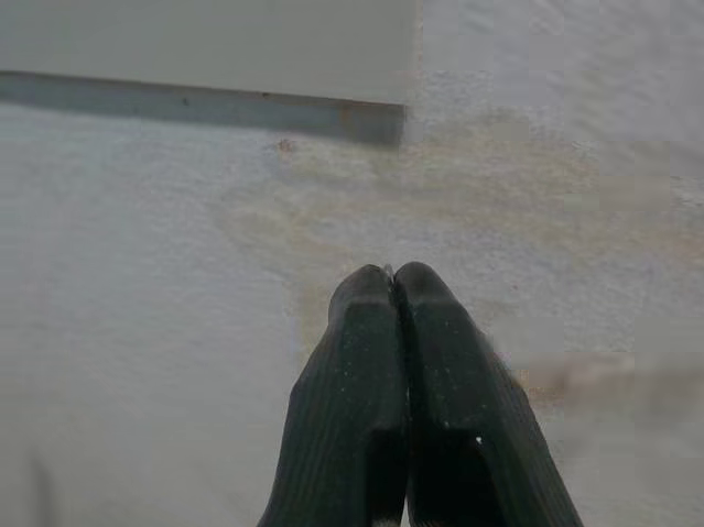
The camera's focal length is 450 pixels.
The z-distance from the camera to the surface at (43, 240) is 169mm.
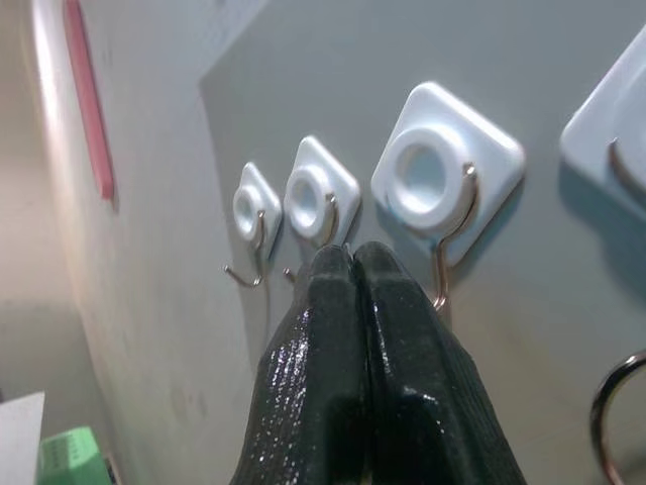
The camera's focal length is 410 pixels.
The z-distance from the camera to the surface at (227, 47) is 219mm.
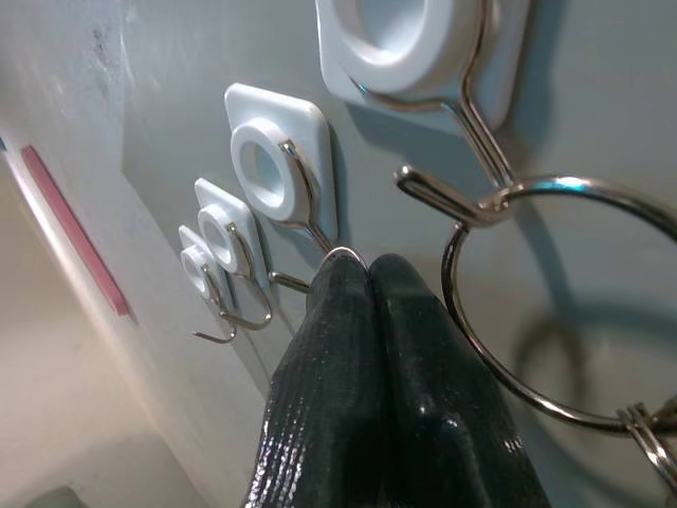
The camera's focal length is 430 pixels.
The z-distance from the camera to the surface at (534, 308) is 89mm.
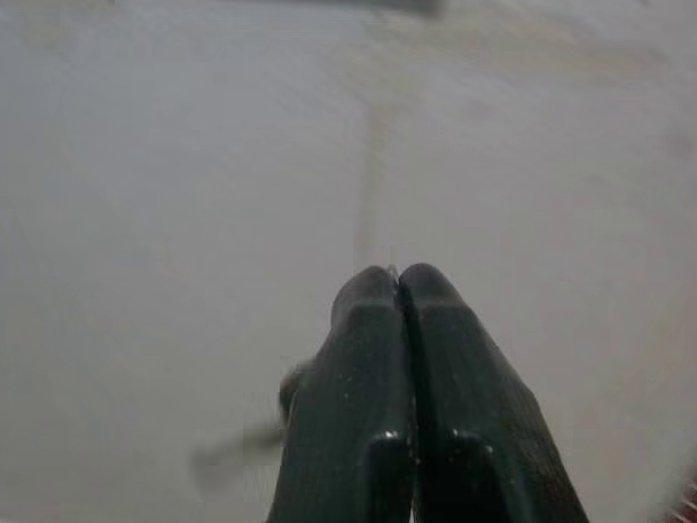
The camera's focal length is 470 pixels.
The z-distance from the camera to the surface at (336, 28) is 271mm.
